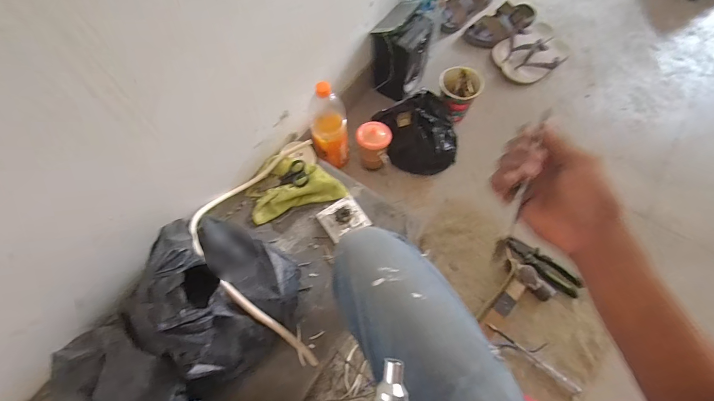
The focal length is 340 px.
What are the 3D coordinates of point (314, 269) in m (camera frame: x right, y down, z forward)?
(-0.084, 0.138, 0.686)

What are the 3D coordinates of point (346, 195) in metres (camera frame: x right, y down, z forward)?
(-0.024, -0.011, 0.753)

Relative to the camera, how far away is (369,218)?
2.405 ft

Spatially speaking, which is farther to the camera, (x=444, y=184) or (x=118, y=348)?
(x=444, y=184)

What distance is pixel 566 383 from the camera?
0.66 metres

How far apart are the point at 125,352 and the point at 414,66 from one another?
862 millimetres

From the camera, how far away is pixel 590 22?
3.543 ft

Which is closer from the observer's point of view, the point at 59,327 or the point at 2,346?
the point at 2,346

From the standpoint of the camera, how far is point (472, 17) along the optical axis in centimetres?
107.6

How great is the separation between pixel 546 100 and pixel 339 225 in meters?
0.76

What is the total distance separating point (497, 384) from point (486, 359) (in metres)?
0.03

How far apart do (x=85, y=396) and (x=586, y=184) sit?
2.125 feet

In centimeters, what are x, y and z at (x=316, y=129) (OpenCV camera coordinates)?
(-9.2, -16.4, 78.9)

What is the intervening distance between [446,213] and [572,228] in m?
0.53

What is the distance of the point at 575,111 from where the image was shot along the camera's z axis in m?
1.01

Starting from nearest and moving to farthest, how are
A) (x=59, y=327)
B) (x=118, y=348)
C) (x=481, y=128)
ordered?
(x=118, y=348) → (x=59, y=327) → (x=481, y=128)

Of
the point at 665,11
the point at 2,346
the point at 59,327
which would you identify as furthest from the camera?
the point at 665,11

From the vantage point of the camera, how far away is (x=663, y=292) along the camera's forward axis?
0.30 m

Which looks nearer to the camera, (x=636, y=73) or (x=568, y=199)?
(x=568, y=199)

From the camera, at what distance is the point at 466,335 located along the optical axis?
1.453 feet

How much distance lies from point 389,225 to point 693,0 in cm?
135.4

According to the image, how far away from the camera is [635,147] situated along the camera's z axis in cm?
93.6

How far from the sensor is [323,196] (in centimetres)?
75.3
